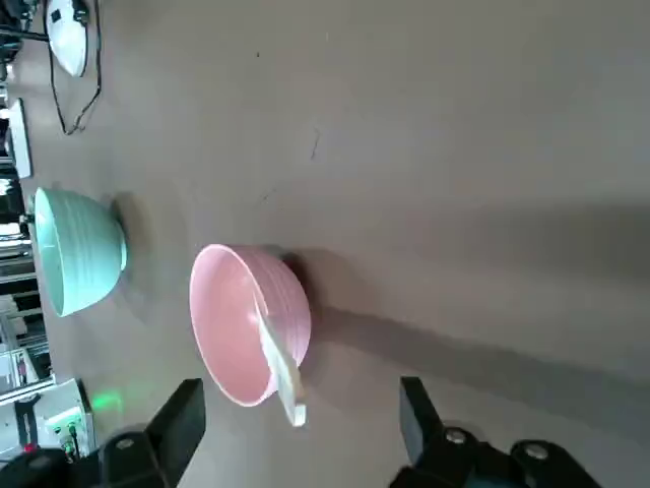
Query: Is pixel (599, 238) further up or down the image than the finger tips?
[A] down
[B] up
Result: B
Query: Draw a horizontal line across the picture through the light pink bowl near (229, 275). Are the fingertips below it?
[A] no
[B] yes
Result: B
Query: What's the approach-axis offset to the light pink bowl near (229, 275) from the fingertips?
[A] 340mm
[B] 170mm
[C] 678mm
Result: B
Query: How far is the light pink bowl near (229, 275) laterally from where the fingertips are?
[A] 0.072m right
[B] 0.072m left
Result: B
